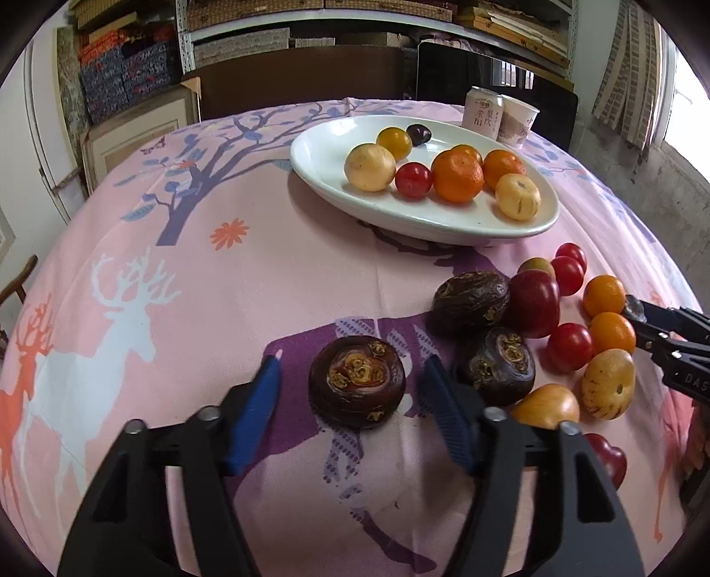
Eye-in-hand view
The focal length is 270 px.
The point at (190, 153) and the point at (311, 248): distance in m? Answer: 0.302
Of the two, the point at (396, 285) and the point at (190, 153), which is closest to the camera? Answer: point at (396, 285)
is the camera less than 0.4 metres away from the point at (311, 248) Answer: Yes.
